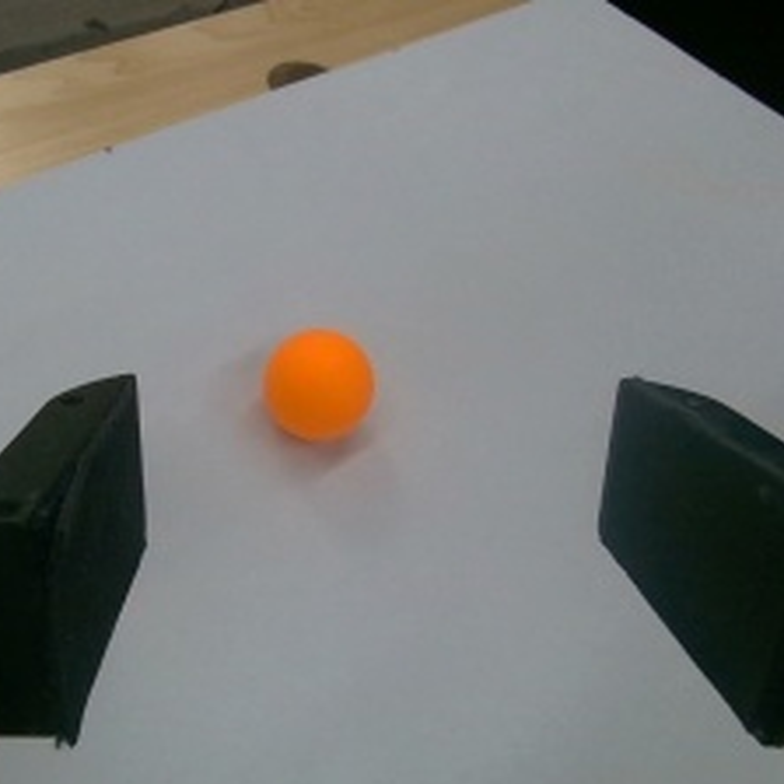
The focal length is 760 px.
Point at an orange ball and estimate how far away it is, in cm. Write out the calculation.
Location: (320, 376)
Endpoints: (318, 330), (318, 439)
Size in the image = 439 - 330 = 109 px
Real size ~ 3.9 cm
Distance = focal length * real size / size in the image = 760 * 3.9 / 109 = 27.2 cm
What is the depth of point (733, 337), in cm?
36.4
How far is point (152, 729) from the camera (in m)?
0.22
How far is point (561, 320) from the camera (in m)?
0.35
